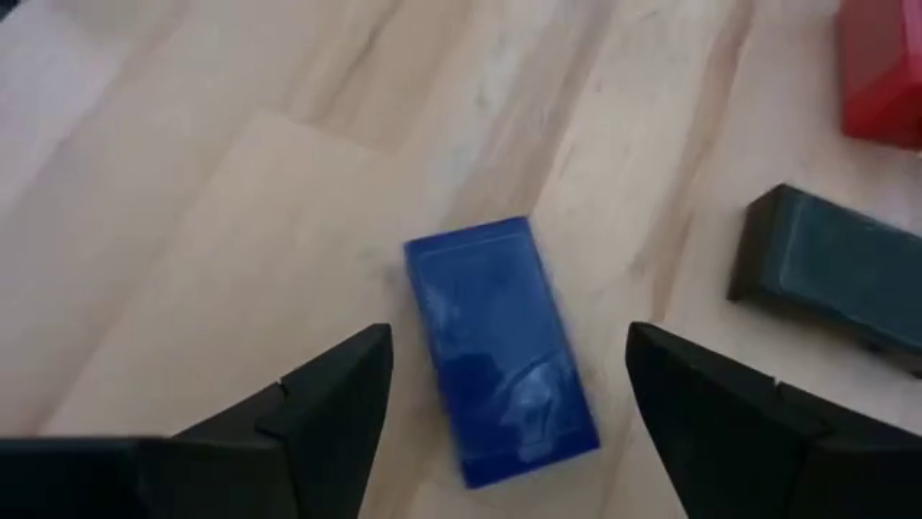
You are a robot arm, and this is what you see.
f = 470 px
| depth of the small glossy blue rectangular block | 10.9cm. |
